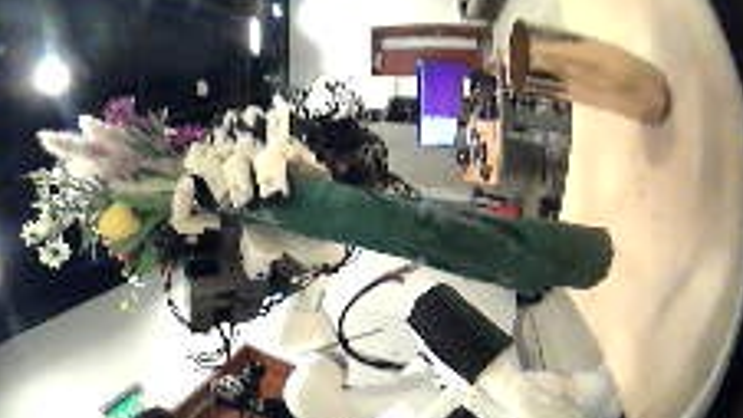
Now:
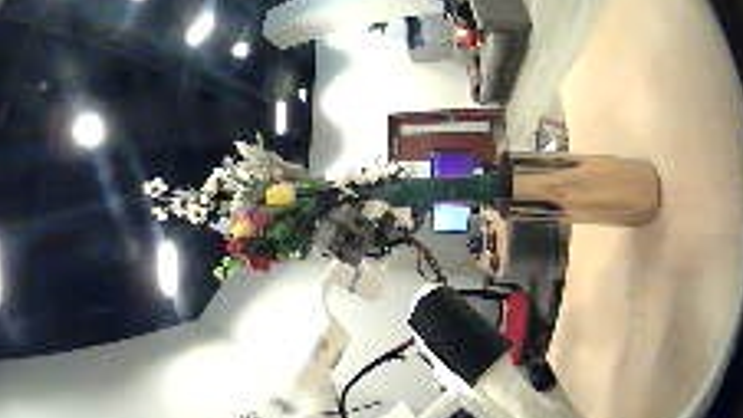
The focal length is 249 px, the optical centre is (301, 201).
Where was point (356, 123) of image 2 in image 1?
[335, 38]
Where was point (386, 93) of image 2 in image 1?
[367, 5]
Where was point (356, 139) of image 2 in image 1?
[335, 55]
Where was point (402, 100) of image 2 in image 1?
[385, 12]
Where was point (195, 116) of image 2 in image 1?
[162, 43]
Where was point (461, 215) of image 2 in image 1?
[449, 128]
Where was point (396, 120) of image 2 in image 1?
[378, 33]
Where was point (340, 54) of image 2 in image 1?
out of view
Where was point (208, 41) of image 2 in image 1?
out of view
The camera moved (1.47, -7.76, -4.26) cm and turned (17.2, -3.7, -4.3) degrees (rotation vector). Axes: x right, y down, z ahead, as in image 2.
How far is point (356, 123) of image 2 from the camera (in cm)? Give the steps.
In image 1: (335, 38)
Lens distortion: too large to triangulate
Depth by eye ≈ 437.7 cm
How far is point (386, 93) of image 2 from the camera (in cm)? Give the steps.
In image 1: (367, 5)
Lens distortion: too large to triangulate
Depth by eye ≈ 415.3 cm
